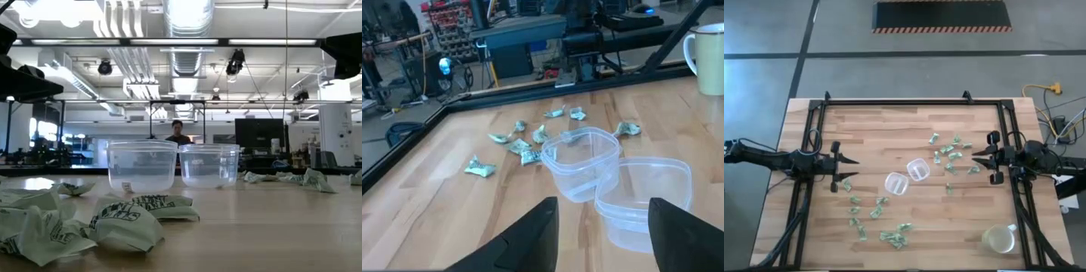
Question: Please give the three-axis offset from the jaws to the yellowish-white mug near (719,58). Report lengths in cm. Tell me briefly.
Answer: I'd say 19.8 cm to the right, 4.6 cm up and 36.3 cm forward.

